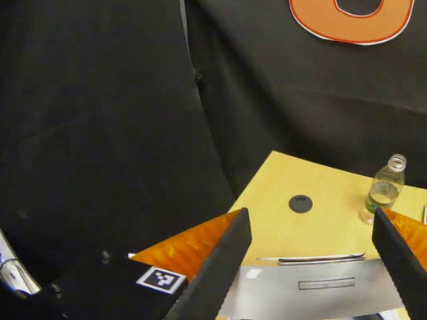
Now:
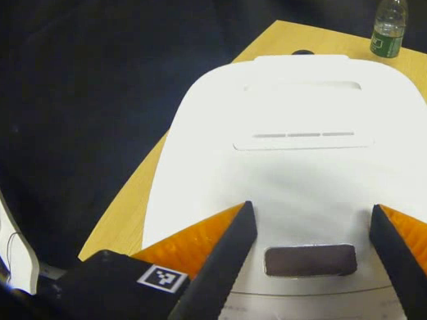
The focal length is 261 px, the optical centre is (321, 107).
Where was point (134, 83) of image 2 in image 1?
[134, 198]
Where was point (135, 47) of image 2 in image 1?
[132, 167]
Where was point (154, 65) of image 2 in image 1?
[152, 181]
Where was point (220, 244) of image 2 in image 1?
on the gripper
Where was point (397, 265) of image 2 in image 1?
on the gripper
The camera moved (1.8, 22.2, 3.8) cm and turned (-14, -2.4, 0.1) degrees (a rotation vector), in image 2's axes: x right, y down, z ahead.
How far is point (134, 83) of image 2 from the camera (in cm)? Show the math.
Same point in image 1: (134, 198)
Lens distortion: too large to triangulate
Estimated depth: about 59.0 cm
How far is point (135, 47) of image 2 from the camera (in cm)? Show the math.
Same point in image 1: (132, 167)
Lens distortion: too large to triangulate
Estimated depth: about 54.7 cm
